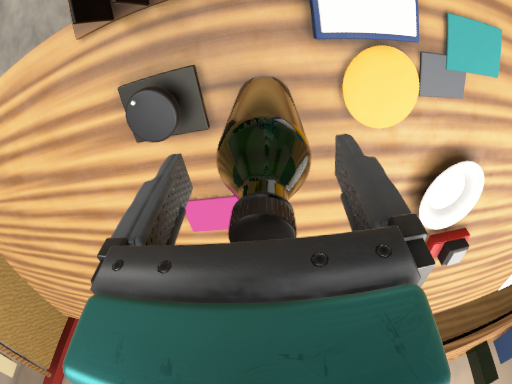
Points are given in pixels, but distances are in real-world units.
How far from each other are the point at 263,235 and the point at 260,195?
0.061 feet

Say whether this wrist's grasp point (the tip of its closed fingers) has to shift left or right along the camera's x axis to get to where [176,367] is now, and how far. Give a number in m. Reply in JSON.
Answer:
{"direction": "left", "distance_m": 0.019}

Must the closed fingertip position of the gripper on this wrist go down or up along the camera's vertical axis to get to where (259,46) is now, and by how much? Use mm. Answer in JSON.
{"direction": "up", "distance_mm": 147}

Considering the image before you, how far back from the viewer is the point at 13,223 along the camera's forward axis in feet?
1.554

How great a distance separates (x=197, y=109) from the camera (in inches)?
11.24

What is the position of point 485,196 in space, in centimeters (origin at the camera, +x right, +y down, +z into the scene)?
(48.3, 0.9, 35.9)

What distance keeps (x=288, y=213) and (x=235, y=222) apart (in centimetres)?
2.4

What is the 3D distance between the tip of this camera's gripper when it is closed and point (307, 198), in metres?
0.239

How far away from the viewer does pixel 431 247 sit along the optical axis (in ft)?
1.354

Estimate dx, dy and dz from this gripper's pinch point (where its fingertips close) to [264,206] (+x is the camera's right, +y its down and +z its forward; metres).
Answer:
(0.002, 0.025, -0.046)

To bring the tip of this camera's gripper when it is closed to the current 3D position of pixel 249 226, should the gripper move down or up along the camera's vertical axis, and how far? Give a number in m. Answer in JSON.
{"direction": "down", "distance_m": 0.034}

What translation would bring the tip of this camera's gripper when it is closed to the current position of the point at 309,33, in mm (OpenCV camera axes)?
(58, -160, 81)

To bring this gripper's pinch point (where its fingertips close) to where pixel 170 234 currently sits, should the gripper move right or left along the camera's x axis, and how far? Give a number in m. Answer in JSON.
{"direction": "left", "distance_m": 0.047}

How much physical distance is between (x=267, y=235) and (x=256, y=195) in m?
0.019

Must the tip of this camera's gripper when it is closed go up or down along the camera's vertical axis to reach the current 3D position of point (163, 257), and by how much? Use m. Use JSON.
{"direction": "down", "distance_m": 0.038}

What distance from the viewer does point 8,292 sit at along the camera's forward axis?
3.862 feet

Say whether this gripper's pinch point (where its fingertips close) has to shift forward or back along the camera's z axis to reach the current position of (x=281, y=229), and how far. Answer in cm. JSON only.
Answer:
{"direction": "back", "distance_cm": 4.5}

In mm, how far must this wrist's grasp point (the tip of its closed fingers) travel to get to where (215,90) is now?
173

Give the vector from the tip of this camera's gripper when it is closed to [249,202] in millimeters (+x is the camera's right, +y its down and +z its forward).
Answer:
(-5, 23, -43)

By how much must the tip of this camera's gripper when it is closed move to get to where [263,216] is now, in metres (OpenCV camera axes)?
(0.001, 0.029, -0.049)
